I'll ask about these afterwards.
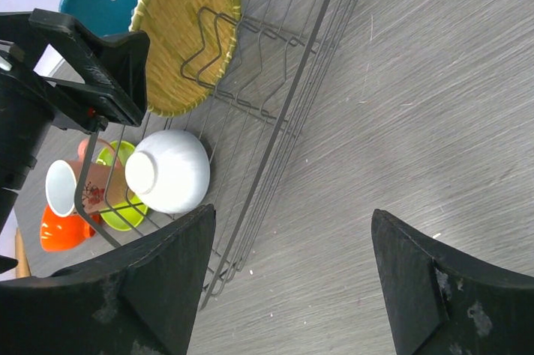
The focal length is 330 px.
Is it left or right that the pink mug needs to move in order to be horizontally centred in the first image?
right

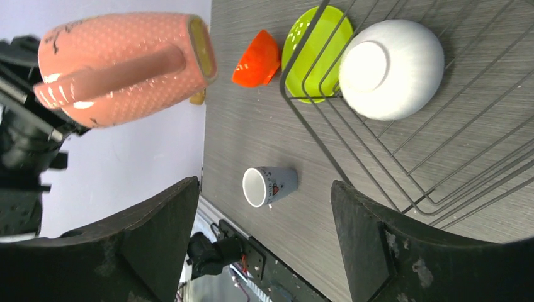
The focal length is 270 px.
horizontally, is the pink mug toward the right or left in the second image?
left

